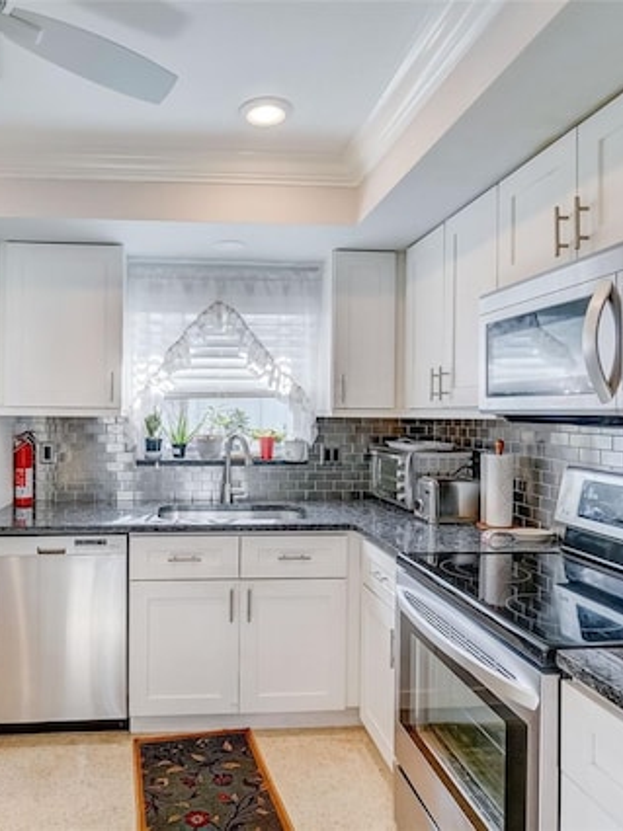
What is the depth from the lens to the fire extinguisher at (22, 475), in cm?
312.7
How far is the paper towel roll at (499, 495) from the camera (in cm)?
245.7
